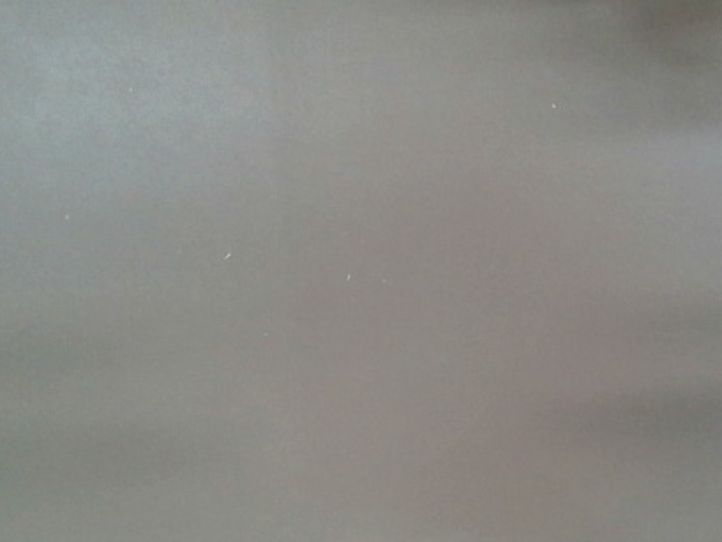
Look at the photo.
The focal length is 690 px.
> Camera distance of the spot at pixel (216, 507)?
60.6 cm.
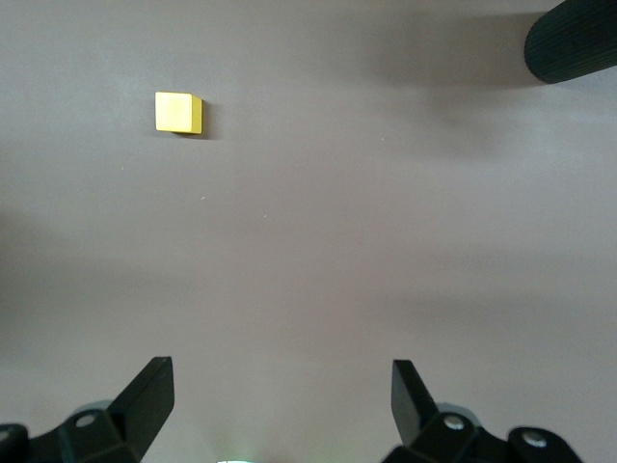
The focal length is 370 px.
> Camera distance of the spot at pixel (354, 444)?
64.7 cm.
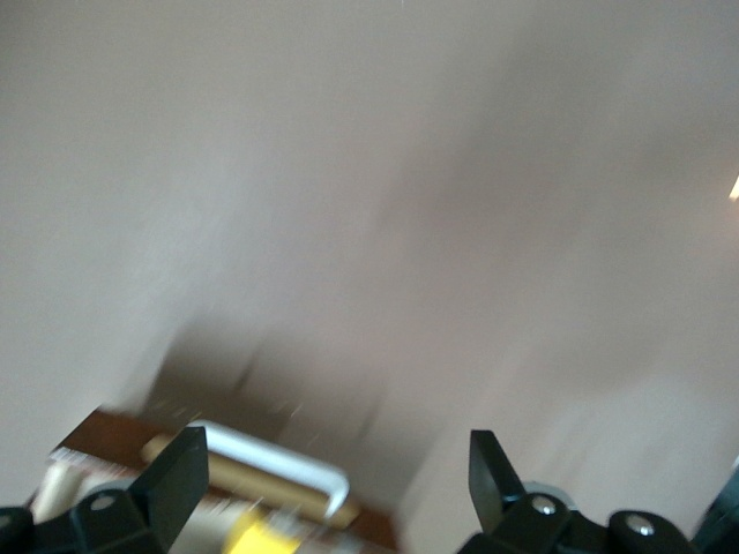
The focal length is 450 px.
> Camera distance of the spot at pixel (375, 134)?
50.8 cm.
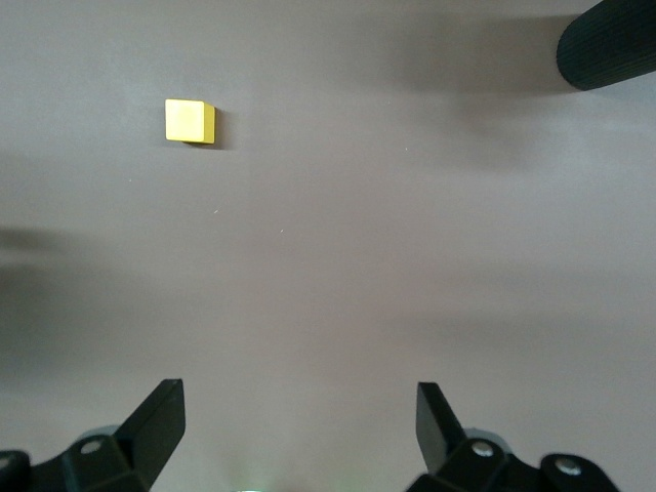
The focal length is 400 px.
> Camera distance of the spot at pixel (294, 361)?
61.4 cm.
